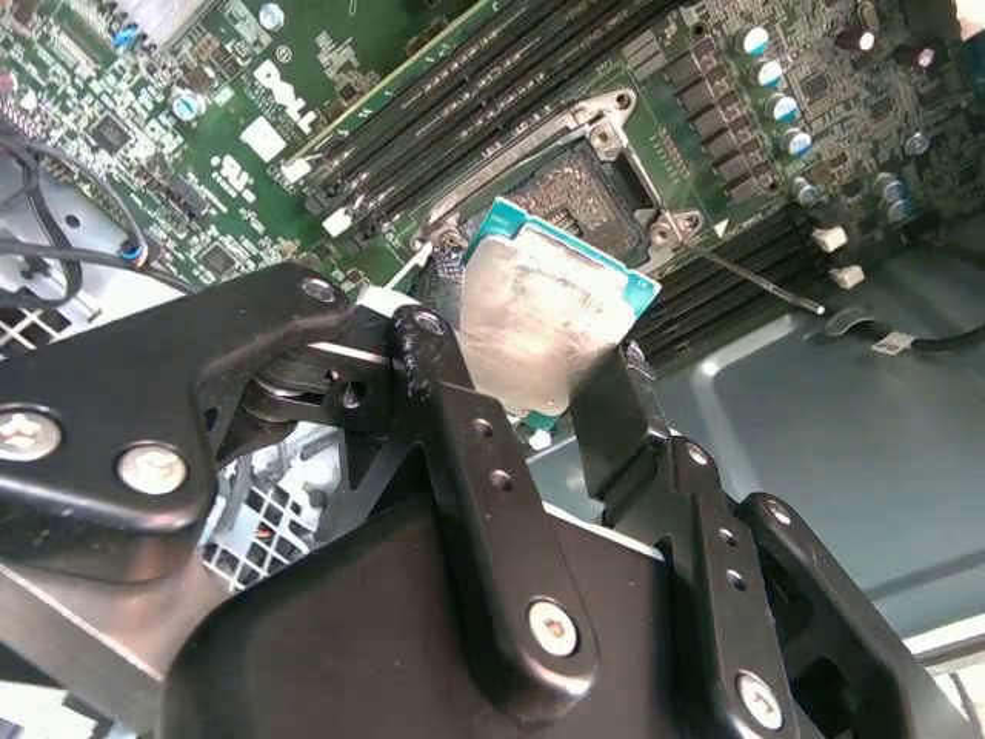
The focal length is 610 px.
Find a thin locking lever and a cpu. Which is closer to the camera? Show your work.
Thin locking lever: at (754, 276), depth ≈ 25.5 cm
Cpu: at (544, 317), depth ≈ 14.4 cm
Comparison: 14.4 < 25.5
Answer: cpu
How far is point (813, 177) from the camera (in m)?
0.23
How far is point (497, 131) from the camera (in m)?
0.22
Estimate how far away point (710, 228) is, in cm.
24.5
